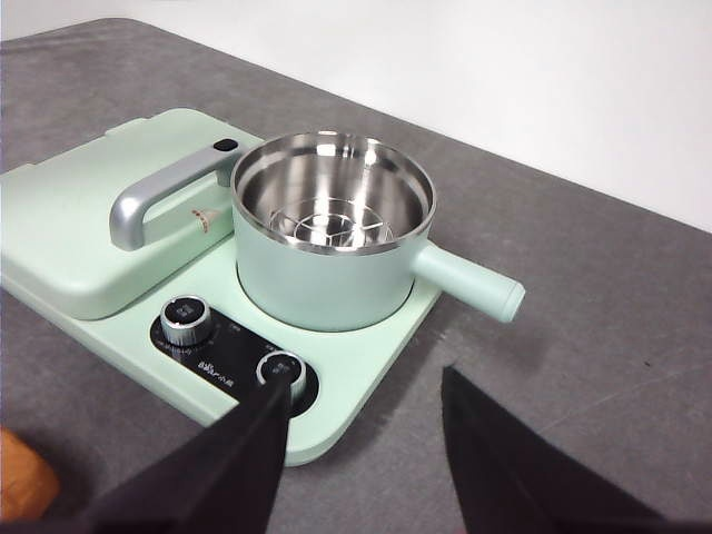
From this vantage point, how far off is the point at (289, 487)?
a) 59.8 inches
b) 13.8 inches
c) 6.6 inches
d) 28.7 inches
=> b
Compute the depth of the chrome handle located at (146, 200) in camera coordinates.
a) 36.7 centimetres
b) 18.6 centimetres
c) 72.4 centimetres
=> a
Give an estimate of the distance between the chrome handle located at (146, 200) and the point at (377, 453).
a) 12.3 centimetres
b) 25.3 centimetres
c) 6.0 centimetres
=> b
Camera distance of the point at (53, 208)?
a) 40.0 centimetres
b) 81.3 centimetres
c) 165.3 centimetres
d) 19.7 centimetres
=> a
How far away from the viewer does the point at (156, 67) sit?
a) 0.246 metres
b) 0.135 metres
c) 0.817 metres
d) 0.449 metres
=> c
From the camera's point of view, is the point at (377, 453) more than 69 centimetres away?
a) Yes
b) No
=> b
